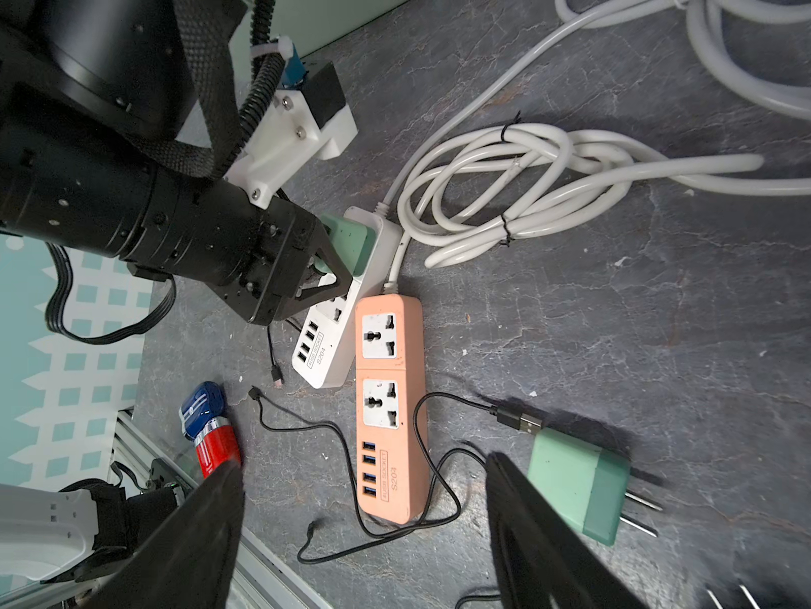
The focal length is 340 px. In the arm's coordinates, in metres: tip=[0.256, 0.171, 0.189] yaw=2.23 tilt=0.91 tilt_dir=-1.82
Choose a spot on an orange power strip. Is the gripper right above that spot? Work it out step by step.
Orange power strip: at (392, 468)
Where the gripper would land: (521, 423)
Offset right in the picture ≈ -0.088 m
Offset up in the picture ≈ -0.035 m
Picture right, in the arm's axes = (cos(yaw), sin(yaw)) = (cos(2.23), sin(2.23)) = (-0.612, 0.790)
Picture up, in the arm's axes = (-sin(yaw), cos(yaw)) = (-0.790, -0.612)
Move = offset right × picture right + offset up × picture up = -0.088 × (-0.612, 0.790) + (-0.035) × (-0.790, -0.612) = (0.082, -0.048) m
New position = tip + move = (0.256, 0.171) + (0.082, -0.048) = (0.338, 0.123) m
Distance to move = √(0.082² + (-0.048)²) = 0.095 m
Lined up (within 0.02 m)? 0.095 ≥ 0.02, so no
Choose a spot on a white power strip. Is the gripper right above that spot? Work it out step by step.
White power strip: at (322, 358)
Where the gripper would land: (521, 423)
Offset right in the picture ≈ -0.161 m
Offset up in the picture ≈ 0.042 m
Picture right, in the arm's axes = (cos(yaw), sin(yaw)) = (cos(2.23), sin(2.23)) = (-0.612, 0.790)
Picture up, in the arm's axes = (-sin(yaw), cos(yaw)) = (-0.790, -0.612)
Move = offset right × picture right + offset up × picture up = -0.161 × (-0.612, 0.790) + 0.042 × (-0.790, -0.612) = (0.065, -0.153) m
New position = tip + move = (0.256, 0.171) + (0.065, -0.153) = (0.321, 0.018) m
Distance to move = √(0.065² + (-0.153)²) = 0.166 m
Lined up (within 0.02 m)? 0.166 ≥ 0.02, so no
